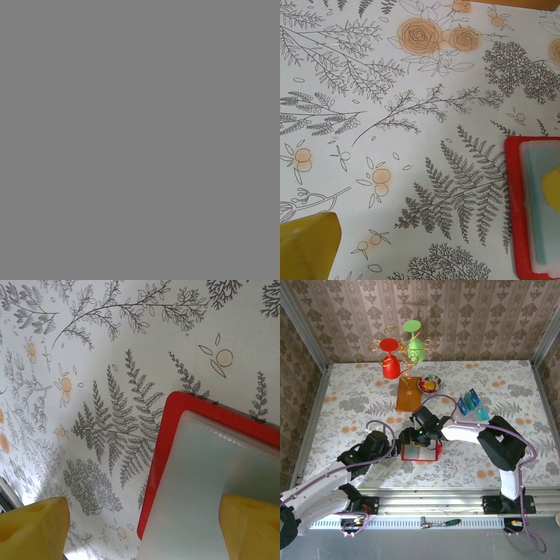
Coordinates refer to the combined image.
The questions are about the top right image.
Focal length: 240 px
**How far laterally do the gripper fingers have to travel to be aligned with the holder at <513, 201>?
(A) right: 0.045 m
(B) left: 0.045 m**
A

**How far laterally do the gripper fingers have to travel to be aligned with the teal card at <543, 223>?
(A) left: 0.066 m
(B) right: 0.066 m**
B

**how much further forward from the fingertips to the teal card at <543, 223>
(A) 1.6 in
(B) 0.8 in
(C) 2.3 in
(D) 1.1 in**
C

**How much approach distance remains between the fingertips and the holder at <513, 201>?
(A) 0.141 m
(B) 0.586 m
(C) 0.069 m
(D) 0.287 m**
C

